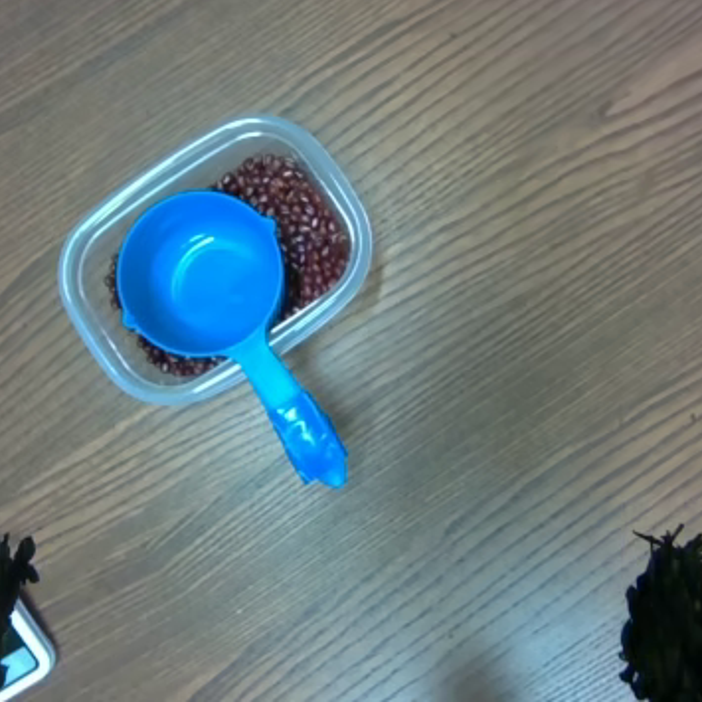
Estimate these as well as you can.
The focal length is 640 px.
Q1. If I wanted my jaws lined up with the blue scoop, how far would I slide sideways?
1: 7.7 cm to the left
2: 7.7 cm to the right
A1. 1

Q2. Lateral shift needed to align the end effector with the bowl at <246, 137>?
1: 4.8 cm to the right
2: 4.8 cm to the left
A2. 2

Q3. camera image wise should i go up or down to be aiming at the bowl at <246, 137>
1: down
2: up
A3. 2

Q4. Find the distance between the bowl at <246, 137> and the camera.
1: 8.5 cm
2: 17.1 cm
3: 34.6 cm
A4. 3

